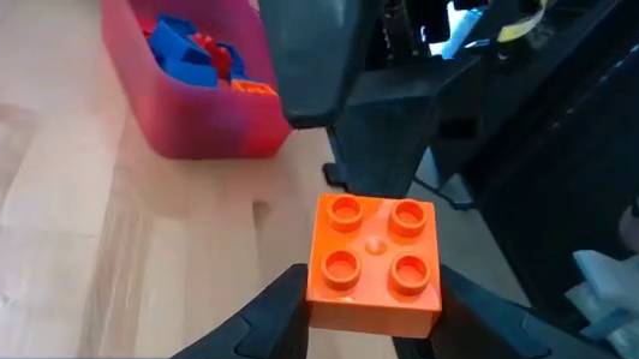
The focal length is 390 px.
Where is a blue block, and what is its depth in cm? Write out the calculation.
Location: (195, 73)
Endpoints: (165, 68), (217, 78)
Apparent span = sqrt((217 - 165)^2 + (78 - 68)^2) = 53 px
True span ≈ 3.3 cm
Distance from the camera = focal length * true span / apparent span = 390 * 3.3 / 53 = 24.3 cm
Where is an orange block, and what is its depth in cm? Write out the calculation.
Location: (372, 294)
Endpoints: (371, 331), (381, 198)
Apparent span = sqrt((381 - 371)^2 + (331 - 198)^2) = 133 px
True span ≈ 3.4 cm
Distance from the camera = focal length * true span / apparent span = 390 * 3.4 / 133 = 10.0 cm
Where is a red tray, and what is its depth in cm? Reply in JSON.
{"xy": [202, 124], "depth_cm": 26.9}
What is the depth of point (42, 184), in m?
0.22
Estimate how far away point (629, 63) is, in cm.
162.9
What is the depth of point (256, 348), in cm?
6.3
